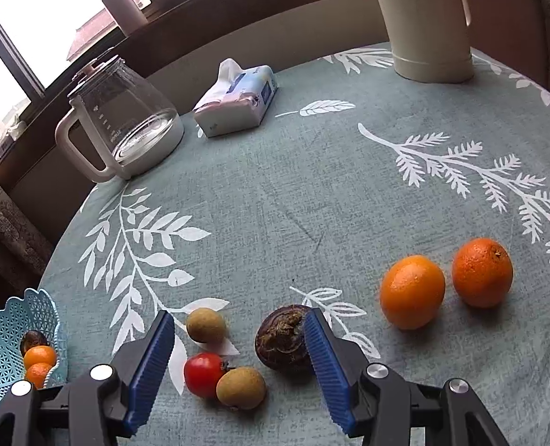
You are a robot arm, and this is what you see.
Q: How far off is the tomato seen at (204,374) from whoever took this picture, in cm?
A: 15.3 cm
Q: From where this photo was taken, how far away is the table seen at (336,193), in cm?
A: 24.3 cm
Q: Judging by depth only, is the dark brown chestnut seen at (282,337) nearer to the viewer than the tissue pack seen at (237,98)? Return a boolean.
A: true
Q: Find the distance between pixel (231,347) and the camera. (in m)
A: 0.183 m
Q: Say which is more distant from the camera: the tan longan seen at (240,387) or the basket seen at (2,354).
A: the basket
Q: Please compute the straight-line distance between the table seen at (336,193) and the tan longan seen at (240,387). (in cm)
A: 17.0 cm
